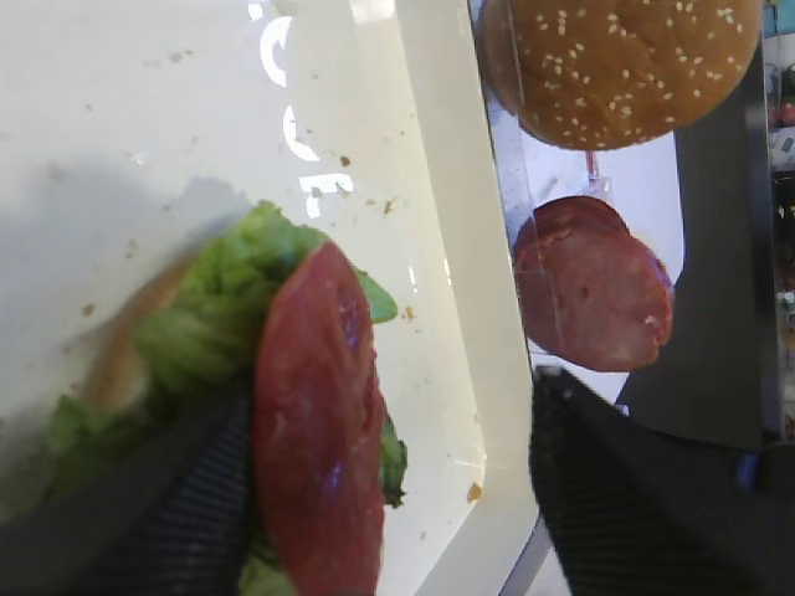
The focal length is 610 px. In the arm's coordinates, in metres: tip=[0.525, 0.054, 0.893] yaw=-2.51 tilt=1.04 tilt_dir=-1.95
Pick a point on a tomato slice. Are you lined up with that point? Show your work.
Tomato slice: pixel (318, 447)
Where the gripper would land if lowered vertically: (354, 405)
Gap right in the picture ≈ -0.013 m
Gap up in the picture ≈ -0.007 m
Picture right, in the arm's axes = (cos(yaw), sin(yaw)) = (cos(-2.51), sin(-2.51)) = (-0.807, -0.590)
Picture up, in the arm's axes = (-sin(yaw), cos(yaw)) = (0.590, -0.807)
Move = gap right × picture right + gap up × picture up = -0.013 × (-0.807, -0.590) + (-0.007) × (0.590, -0.807) = (0.006, 0.013) m
Goal = tip + move = (0.525, 0.054) + (0.006, 0.013) = (0.531, 0.067) m
Distance to move = √(0.006² + 0.013²) = 0.014 m
Lined up (within 0.02 m)? 0.014 < 0.02, so yes
